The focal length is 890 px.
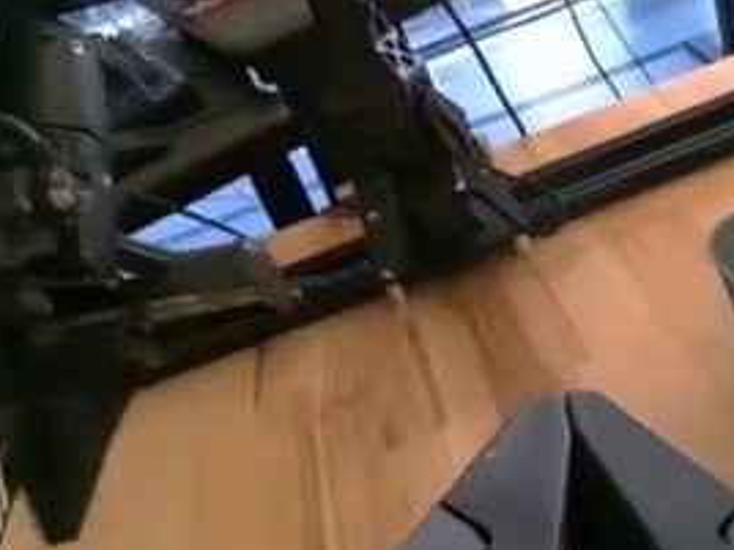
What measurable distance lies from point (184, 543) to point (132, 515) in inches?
2.36

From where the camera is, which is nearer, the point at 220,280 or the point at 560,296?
the point at 220,280

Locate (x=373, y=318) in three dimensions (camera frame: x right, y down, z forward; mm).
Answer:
(8, 34, 689)

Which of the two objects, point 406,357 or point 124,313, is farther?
point 406,357

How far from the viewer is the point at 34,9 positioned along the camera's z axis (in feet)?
1.225

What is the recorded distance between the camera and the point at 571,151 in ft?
2.576

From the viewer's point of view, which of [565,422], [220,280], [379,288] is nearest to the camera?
[565,422]

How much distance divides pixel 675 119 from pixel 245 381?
0.422 metres

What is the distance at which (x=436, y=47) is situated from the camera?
3733 millimetres

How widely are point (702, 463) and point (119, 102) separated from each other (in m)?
0.859

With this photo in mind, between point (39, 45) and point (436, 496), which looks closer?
point (39, 45)

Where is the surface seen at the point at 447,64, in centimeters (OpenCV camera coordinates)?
(34.3, -87.4, 365.7)

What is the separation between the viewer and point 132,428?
69.0 centimetres

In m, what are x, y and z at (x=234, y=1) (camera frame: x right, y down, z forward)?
(-0.159, -0.338, 1.120)

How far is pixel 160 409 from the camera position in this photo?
2.284ft

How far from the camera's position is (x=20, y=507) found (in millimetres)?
658

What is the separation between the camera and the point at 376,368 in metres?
0.633

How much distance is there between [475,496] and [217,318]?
679 mm

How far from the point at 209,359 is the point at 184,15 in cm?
58.2

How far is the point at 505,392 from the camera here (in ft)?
1.826

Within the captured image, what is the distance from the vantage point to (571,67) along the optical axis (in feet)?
10.393

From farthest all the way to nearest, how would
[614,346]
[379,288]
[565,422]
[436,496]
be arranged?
1. [379,288]
2. [614,346]
3. [436,496]
4. [565,422]

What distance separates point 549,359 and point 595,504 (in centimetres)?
49.7
